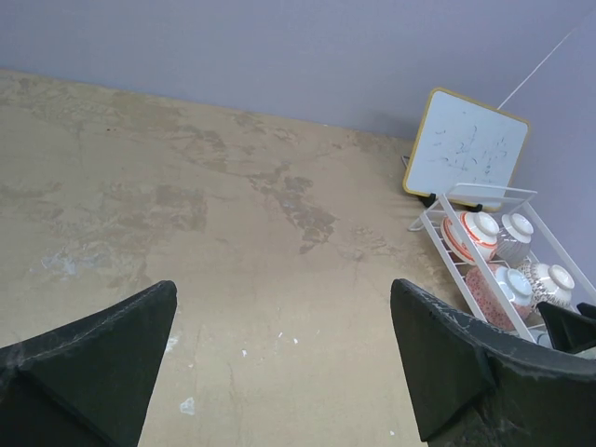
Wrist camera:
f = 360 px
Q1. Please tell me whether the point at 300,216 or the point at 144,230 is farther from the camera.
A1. I'd go with the point at 300,216.

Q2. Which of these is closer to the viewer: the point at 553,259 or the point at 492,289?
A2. The point at 492,289 is closer to the camera.

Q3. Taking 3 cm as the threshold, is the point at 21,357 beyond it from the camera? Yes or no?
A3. Yes

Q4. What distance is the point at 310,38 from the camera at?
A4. 64.5 cm, roughly.

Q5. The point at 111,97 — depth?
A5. The point at 111,97 sits about 59.4 cm away.

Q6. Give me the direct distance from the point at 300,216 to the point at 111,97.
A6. About 37.0 cm apart.

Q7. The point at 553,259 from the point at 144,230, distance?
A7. They're about 82.8 cm apart.

